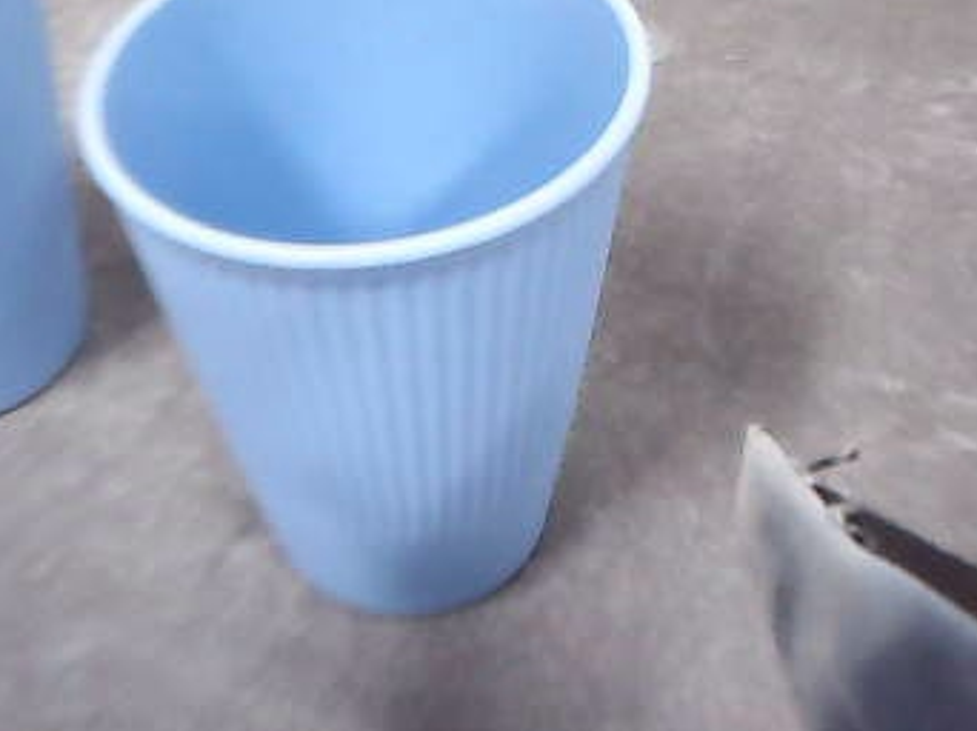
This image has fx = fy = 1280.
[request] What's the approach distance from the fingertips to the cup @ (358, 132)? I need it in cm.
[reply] 11.2 cm
